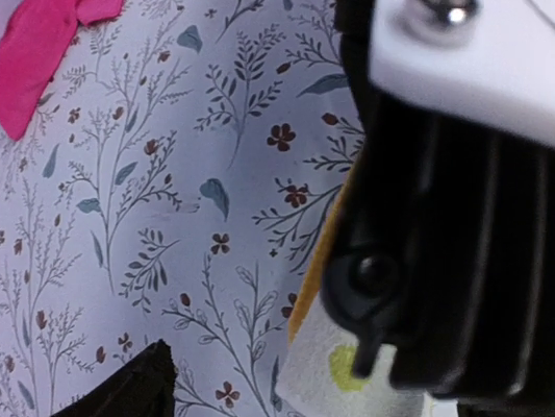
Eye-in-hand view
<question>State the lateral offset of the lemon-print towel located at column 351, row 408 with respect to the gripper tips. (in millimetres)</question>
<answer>12 to the right</answer>
